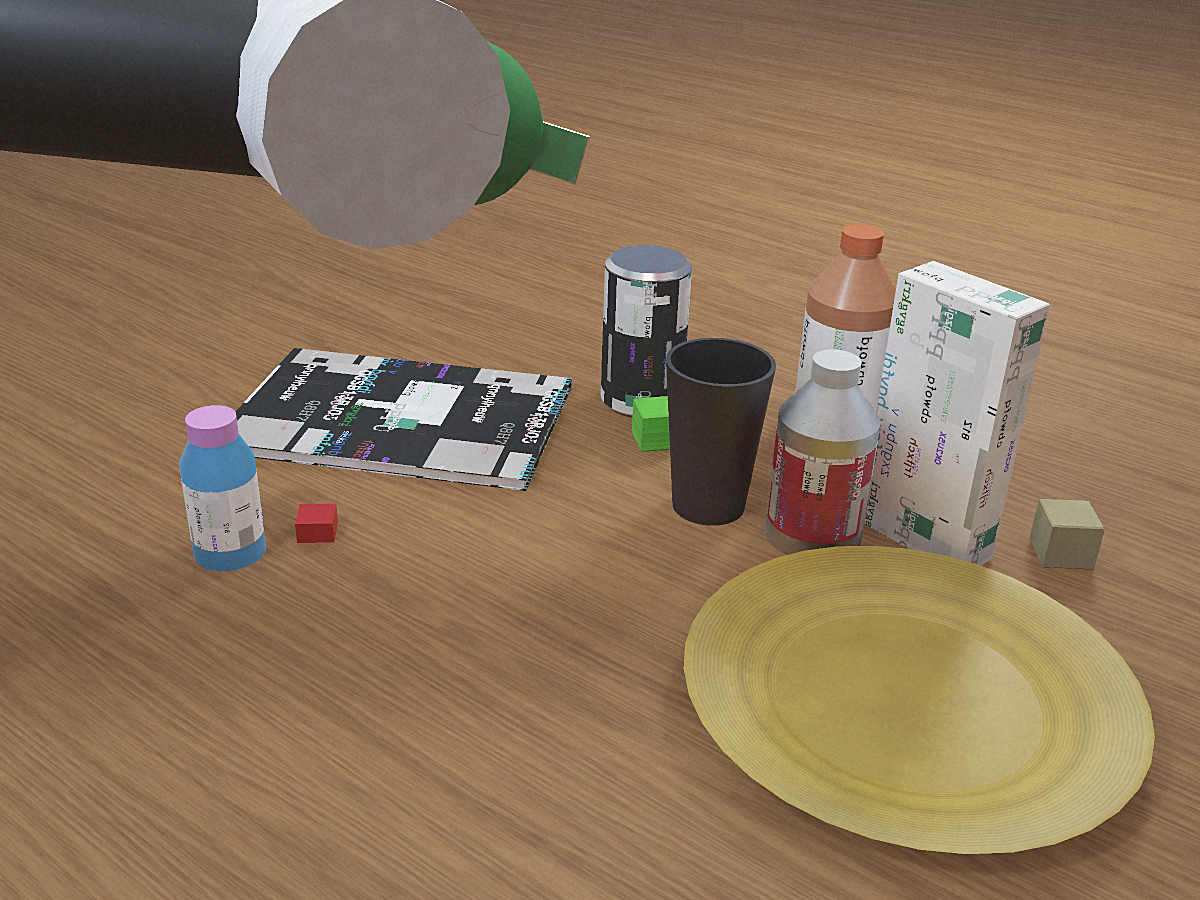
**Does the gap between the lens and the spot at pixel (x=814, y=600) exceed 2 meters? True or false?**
False

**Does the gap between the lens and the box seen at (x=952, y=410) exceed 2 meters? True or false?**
False

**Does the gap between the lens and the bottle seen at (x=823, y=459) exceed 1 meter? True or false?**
False

